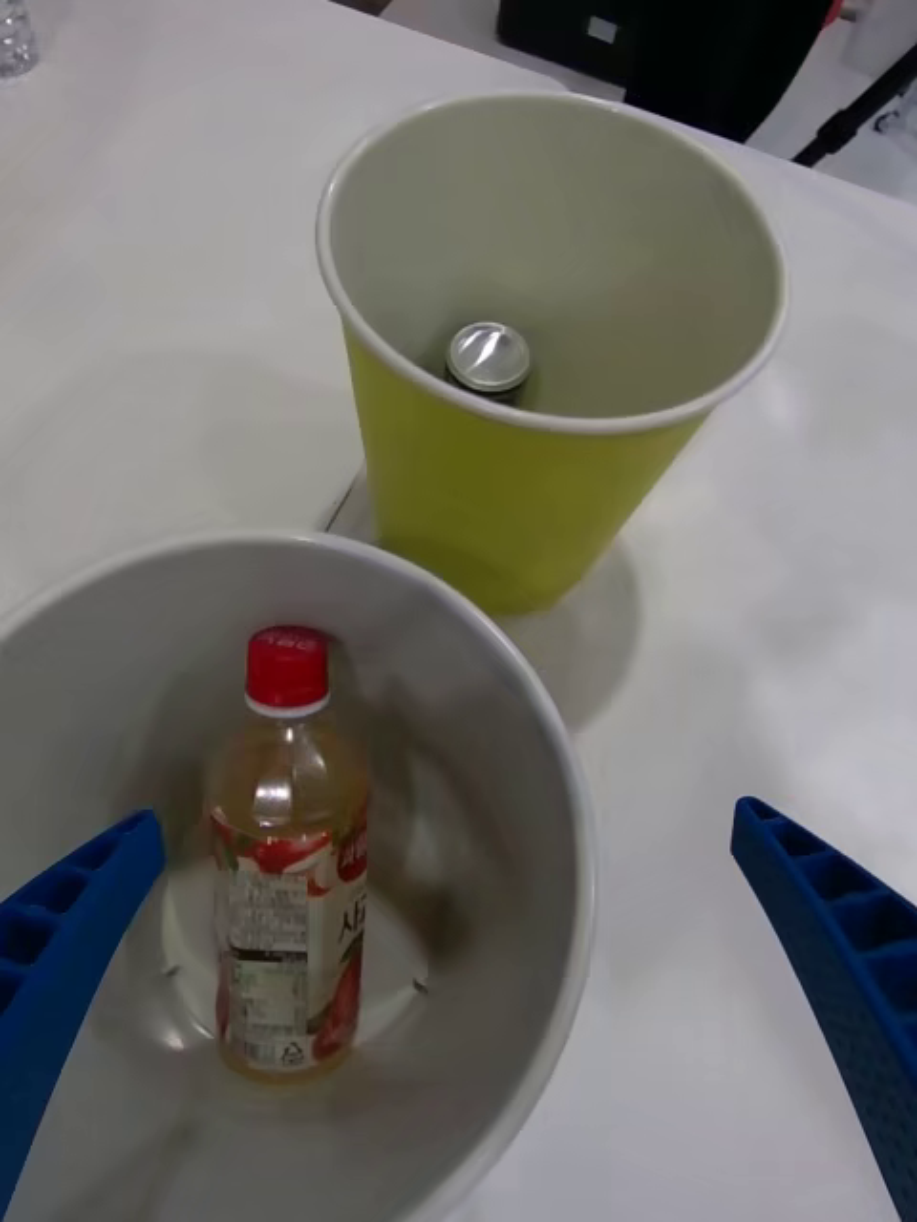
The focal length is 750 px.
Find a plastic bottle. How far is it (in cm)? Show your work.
Location: (287, 812)
Endpoints: (214, 854), (365, 854)
Size in pixels = 365 - 214 = 151 px
Real size ~ 6.1 cm
Distance = focal length * real size / size in pixels = 750 * 6.1 / 151 = 30.3 cm
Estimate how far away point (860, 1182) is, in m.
0.38
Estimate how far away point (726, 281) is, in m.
0.36
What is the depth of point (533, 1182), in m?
0.37
